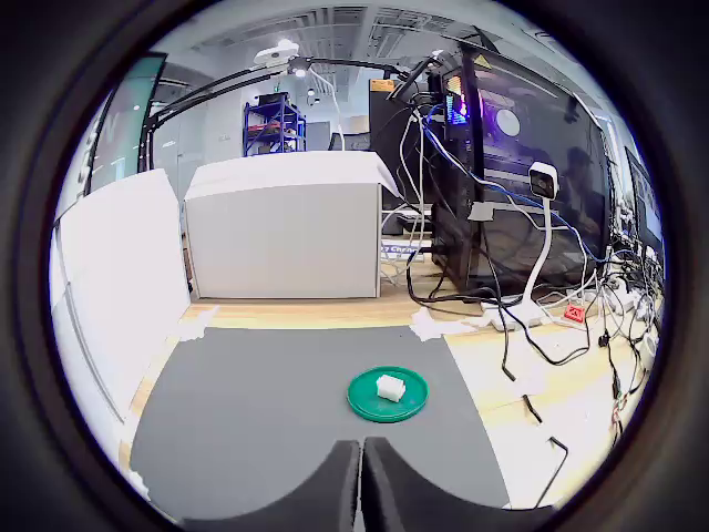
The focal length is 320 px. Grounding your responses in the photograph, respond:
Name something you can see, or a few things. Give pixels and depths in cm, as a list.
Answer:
- round green lid [409,407]: 28.9 cm
- small white terminal [390,388]: 30.1 cm

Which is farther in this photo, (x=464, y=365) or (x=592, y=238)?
(x=592, y=238)

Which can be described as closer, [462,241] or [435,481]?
[435,481]

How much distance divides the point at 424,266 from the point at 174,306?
507 mm

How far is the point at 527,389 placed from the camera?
0.29 m

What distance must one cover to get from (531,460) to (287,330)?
1.265ft

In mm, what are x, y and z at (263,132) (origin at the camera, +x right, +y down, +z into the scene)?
(-1367, -2061, 3873)

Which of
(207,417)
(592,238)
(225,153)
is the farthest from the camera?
(225,153)

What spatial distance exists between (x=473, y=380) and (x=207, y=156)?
195.03 inches

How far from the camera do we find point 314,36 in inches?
121.48

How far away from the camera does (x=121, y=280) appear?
270mm

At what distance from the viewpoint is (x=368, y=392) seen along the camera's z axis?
0.32 metres

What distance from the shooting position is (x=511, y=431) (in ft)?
0.76

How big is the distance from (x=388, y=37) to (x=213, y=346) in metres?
4.39

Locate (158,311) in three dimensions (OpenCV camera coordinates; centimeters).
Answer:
(-30.9, 5.8, 38.0)

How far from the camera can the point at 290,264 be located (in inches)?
19.84

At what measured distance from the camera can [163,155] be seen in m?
3.00

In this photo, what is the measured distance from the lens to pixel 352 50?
12.051 feet
